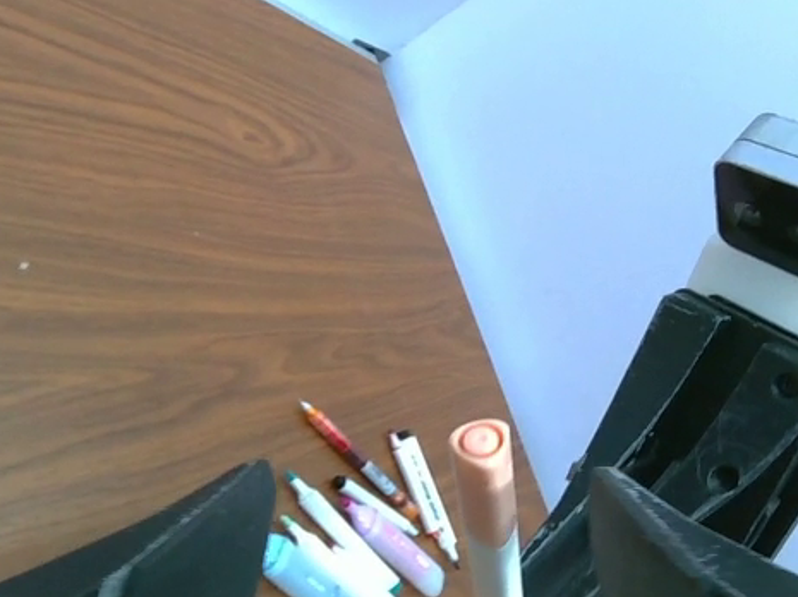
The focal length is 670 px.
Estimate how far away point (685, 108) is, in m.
0.644
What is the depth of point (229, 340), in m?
0.400
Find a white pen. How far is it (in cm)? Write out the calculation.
Position in the image: (411, 460)
Opposite edges: (399, 432), (453, 565)
Span in pixels = sqrt((453 - 399)**2 + (565 - 432)**2) = 144 px
Real span ~ 10.9 cm
Depth = focal length * real span / span in pixels = 670 * 10.9 / 144 = 50.7 cm
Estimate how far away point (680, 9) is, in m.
0.638
